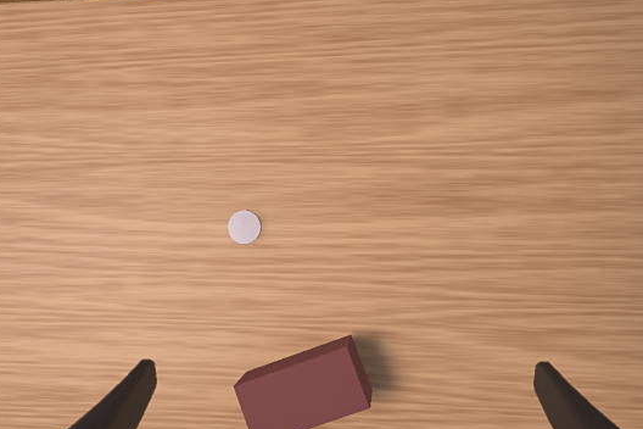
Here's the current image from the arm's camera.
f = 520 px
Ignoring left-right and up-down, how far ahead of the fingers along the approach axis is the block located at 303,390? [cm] 14.2
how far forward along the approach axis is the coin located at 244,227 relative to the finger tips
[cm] 19.8
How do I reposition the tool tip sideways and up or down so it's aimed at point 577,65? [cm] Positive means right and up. 13.6, 5.6
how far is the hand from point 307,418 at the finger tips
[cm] 19.1
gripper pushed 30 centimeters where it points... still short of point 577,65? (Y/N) N
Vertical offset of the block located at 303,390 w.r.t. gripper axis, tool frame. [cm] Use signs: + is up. -11.6
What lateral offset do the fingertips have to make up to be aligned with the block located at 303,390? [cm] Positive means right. -2.1
